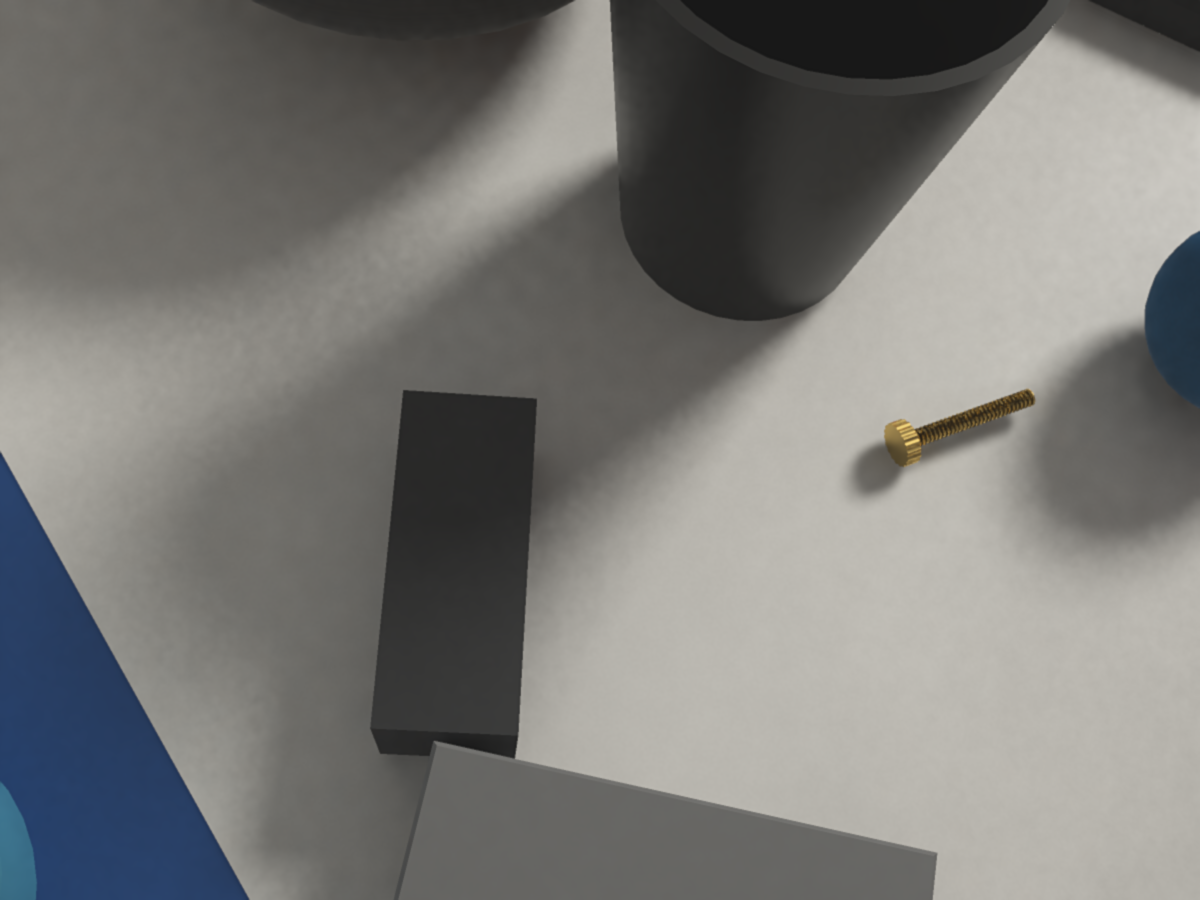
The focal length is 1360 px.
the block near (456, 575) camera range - 9.5 in
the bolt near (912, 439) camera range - 10.9 in
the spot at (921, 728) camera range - 10.4 in
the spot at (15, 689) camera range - 9.9 in
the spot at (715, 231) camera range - 10.1 in
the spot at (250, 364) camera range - 11.1 in
